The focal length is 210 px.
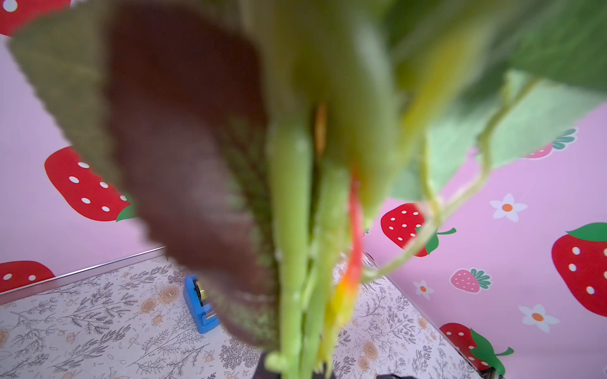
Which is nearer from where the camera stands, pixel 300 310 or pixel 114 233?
pixel 300 310

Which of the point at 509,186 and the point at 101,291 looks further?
the point at 509,186

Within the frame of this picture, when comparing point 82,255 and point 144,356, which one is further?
point 82,255

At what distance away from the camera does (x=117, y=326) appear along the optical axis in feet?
1.37

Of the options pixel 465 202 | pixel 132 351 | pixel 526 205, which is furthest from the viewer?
pixel 465 202

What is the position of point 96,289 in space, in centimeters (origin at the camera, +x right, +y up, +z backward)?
(-42.9, -18.7, -45.5)

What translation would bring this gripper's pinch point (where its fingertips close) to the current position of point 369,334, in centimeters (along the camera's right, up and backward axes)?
(19.1, -28.9, -46.3)

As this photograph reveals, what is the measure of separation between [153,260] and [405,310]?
726 millimetres

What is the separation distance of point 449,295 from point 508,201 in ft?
1.01

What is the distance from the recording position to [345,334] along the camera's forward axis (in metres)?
0.54

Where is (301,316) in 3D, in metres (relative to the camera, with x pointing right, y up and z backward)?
(0.002, -0.035, -0.067)

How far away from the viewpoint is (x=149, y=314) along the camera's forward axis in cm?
44.9

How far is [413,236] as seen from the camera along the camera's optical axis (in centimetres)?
69.7

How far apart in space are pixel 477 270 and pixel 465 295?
0.276 feet

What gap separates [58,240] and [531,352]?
1080 mm

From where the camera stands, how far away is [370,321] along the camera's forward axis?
588mm

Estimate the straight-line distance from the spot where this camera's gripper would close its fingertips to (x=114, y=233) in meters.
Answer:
0.53

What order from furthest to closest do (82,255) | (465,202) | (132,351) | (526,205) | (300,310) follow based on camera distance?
(465,202) > (526,205) > (82,255) > (132,351) > (300,310)

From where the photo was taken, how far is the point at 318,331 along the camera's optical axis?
0.226 ft

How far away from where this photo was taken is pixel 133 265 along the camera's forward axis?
0.52 m

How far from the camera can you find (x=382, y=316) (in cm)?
61.1

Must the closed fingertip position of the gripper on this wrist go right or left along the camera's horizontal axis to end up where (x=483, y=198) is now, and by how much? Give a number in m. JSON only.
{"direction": "right", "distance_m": 0.485}

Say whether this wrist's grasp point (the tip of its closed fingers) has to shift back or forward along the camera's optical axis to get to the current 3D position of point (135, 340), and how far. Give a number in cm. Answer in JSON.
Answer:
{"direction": "forward", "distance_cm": 31.5}

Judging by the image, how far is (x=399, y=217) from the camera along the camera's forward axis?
71.9 centimetres

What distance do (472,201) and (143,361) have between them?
0.82 metres

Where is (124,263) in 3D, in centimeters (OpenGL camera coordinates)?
(-40.8, -14.9, -50.3)

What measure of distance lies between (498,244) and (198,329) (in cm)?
74.1
